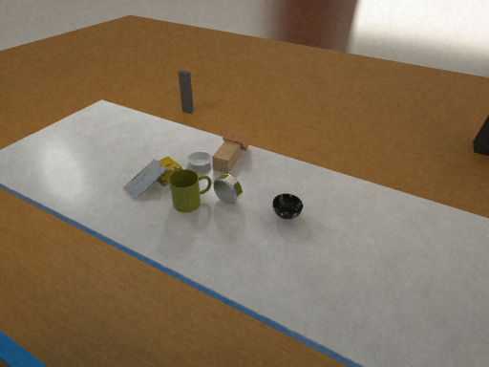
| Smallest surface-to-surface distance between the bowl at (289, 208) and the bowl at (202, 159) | 270 mm |
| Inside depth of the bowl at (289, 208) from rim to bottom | 35 mm |
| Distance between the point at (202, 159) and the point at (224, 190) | 233 mm |
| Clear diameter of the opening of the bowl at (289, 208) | 81 mm |
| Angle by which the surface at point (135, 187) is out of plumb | 67 deg |
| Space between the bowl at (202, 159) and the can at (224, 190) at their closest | 119 mm |
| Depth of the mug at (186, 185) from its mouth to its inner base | 87 mm |
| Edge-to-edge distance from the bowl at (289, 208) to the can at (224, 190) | 88 mm |
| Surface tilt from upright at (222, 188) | 0 deg |
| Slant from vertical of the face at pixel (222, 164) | 1 deg |
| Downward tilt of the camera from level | 40 deg |
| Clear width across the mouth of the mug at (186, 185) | 77 mm |
